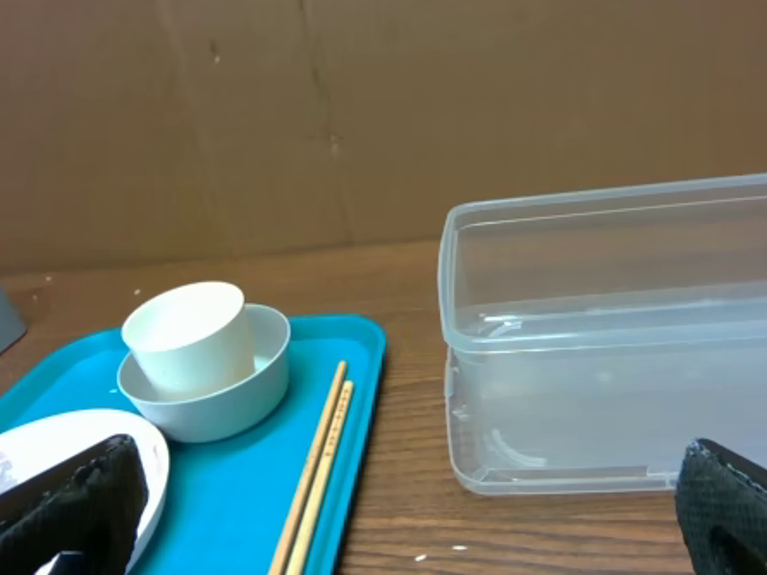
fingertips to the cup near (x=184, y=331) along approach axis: 24 cm
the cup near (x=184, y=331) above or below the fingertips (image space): above
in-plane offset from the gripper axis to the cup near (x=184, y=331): 15 cm to the left / 12 cm down
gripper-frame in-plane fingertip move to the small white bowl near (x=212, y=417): 13 cm to the left / 17 cm down
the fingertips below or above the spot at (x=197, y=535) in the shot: above
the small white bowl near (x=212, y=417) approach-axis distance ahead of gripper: 22 cm
